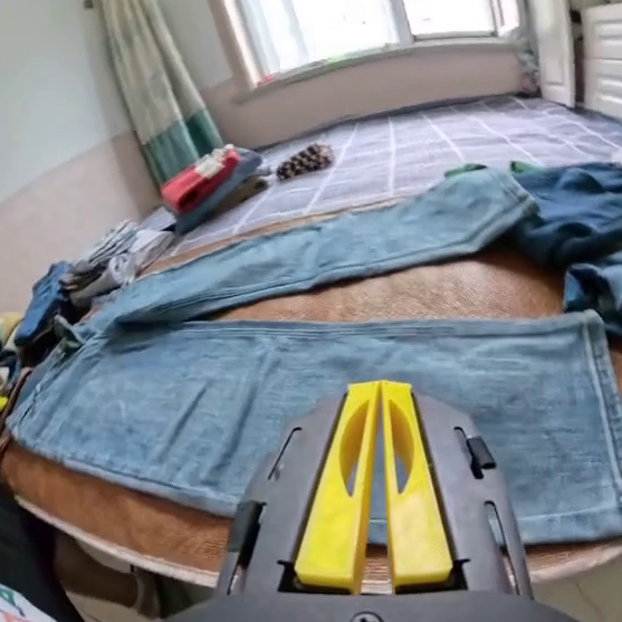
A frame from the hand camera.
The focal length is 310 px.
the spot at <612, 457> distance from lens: 18.9 centimeters.
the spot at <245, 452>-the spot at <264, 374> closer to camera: The spot at <245, 452>.
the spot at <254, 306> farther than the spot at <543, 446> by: 43.4 centimeters.
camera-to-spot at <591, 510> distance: 16.6 centimeters.
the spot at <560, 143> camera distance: 102.3 centimeters.
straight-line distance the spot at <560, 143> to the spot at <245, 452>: 160.2 centimeters.
